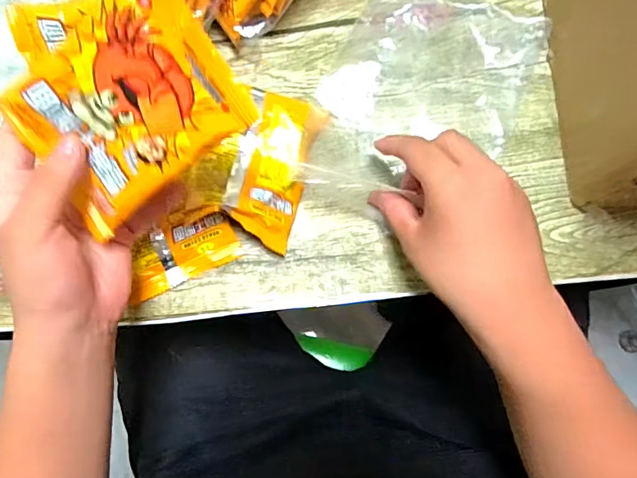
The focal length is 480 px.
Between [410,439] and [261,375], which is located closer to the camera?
[410,439]

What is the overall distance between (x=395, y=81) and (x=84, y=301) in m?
0.288

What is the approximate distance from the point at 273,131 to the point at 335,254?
103mm

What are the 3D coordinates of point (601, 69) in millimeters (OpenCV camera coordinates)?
(183, -110, 355)

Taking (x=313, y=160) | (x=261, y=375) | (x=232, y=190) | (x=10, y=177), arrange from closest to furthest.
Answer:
1. (x=10, y=177)
2. (x=232, y=190)
3. (x=313, y=160)
4. (x=261, y=375)

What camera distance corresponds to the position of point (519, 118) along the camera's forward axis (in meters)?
0.402

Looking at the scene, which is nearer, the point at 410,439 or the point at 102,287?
the point at 102,287

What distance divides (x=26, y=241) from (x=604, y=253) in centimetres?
39.0

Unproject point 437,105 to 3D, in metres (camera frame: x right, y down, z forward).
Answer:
(0.090, -0.103, 0.401)

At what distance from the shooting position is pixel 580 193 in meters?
0.379

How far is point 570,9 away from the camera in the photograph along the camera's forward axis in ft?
1.292

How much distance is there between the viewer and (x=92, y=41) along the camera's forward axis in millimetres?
231

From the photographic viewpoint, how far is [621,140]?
1.104ft

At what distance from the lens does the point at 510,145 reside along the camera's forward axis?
0.397 m

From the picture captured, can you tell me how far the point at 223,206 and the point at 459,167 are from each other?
0.503ft

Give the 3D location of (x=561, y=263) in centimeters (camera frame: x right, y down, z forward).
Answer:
(17.5, 2.0, 37.8)

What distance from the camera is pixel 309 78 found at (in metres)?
0.401

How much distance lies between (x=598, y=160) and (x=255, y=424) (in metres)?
0.356

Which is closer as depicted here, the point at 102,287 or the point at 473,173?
the point at 102,287

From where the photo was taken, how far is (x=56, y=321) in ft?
0.811

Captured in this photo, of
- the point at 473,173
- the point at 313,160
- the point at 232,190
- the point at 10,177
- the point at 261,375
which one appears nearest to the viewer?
the point at 10,177

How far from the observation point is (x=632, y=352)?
1116 millimetres

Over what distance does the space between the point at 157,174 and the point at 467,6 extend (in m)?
0.301
